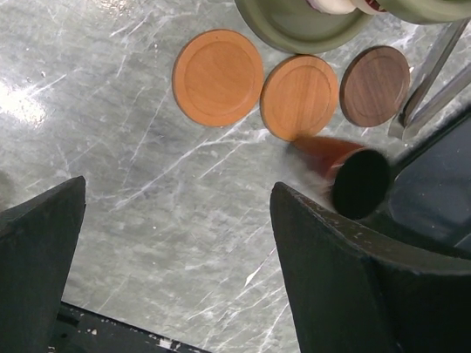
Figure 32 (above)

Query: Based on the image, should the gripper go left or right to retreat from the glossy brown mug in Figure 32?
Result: left
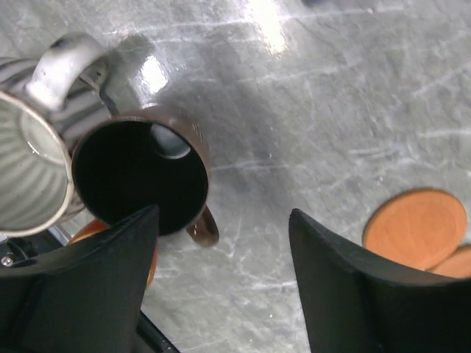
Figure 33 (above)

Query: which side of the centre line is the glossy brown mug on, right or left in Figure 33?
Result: left
